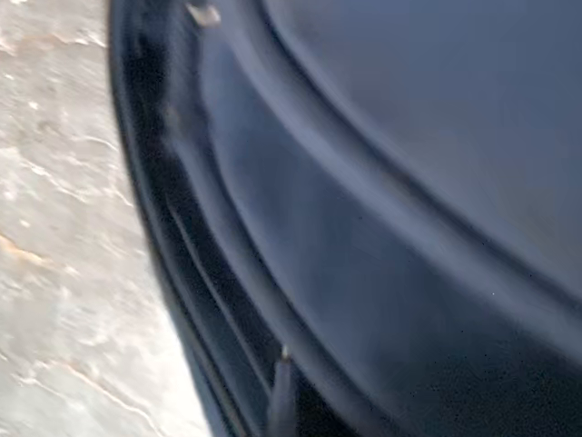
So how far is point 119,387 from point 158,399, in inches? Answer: approx 0.6 in
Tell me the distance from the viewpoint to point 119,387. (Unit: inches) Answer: I'd say 8.6 in.
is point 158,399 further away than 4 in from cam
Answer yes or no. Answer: yes
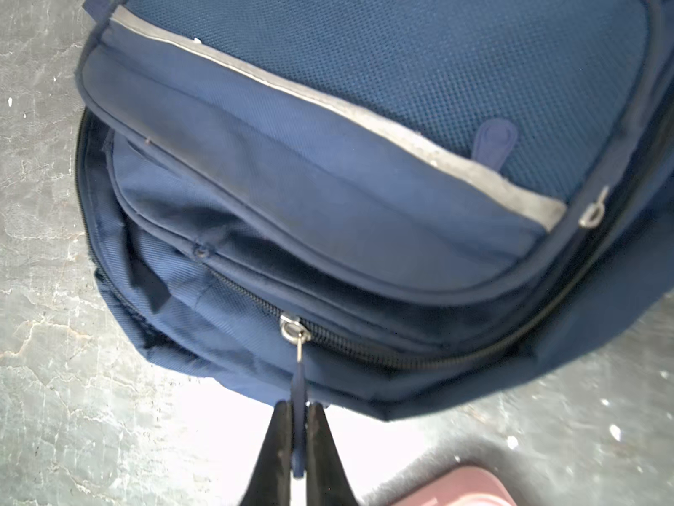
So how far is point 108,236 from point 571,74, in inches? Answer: approx 8.1 in
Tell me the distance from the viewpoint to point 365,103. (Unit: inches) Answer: I'd say 4.3 in.
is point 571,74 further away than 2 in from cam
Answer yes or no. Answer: yes
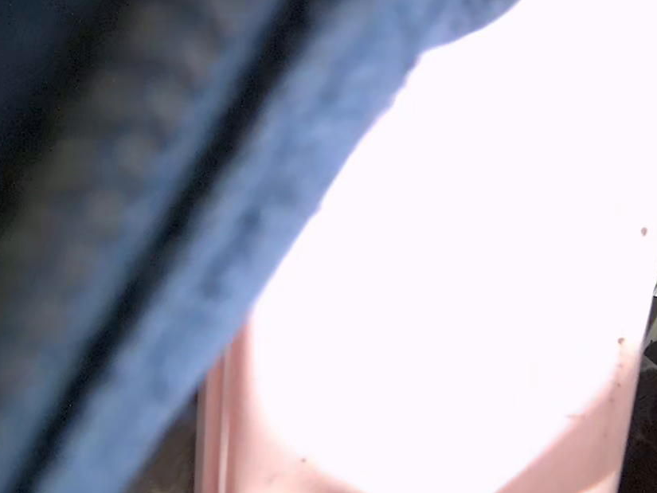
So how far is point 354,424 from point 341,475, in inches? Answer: approx 0.3 in
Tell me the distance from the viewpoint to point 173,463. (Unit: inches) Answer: I'd say 3.9 in.
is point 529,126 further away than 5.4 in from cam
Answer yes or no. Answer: no
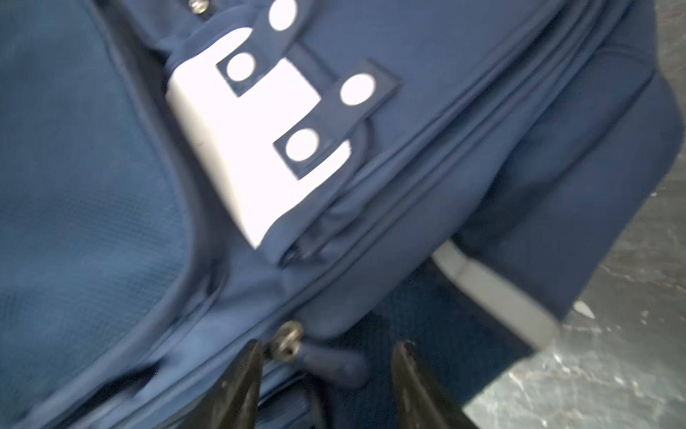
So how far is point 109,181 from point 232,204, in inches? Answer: approx 2.0 in
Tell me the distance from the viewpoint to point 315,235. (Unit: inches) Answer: I'd say 4.0 in.
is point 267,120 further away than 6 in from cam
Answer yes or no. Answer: no
